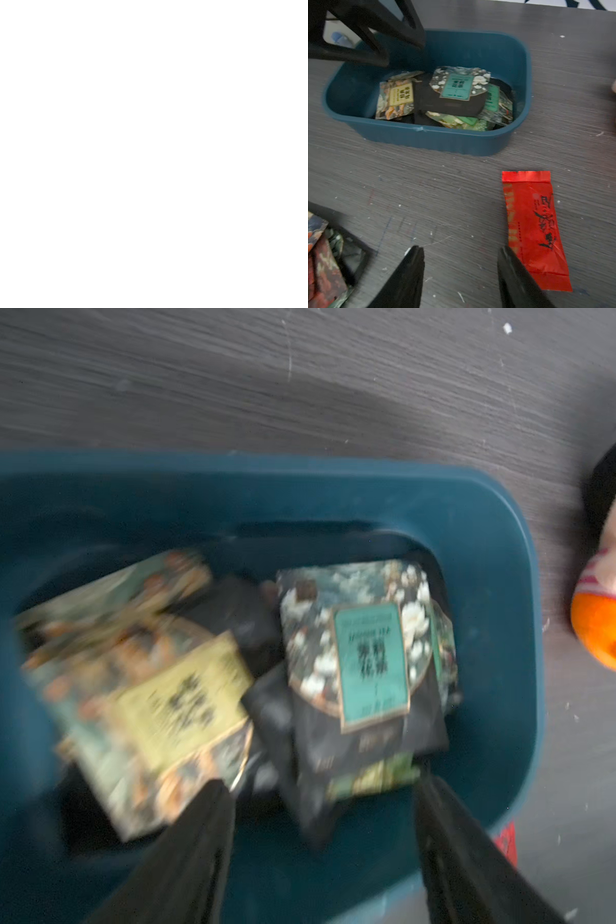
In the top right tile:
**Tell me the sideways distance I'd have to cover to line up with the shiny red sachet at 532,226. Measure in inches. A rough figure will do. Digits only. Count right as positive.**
3

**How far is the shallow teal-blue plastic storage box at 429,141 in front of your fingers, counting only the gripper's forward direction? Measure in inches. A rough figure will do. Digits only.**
5

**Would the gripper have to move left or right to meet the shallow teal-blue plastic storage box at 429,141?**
left

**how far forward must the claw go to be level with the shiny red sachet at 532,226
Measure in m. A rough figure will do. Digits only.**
0.06

